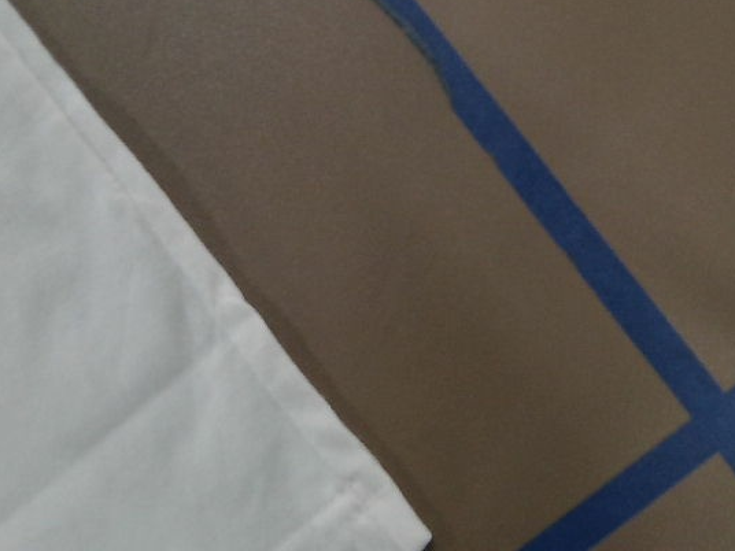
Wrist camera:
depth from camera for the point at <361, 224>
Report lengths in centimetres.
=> I'd estimate 15.9 cm.
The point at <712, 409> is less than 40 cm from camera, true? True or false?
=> true
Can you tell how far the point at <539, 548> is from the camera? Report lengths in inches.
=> I'd estimate 5.9 in.
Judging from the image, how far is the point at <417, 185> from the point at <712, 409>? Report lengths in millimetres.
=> Roughly 89 mm in a straight line.
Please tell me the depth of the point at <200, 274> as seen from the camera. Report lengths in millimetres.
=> 154 mm.
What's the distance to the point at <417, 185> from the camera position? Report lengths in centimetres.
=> I'd estimate 16.0 cm.
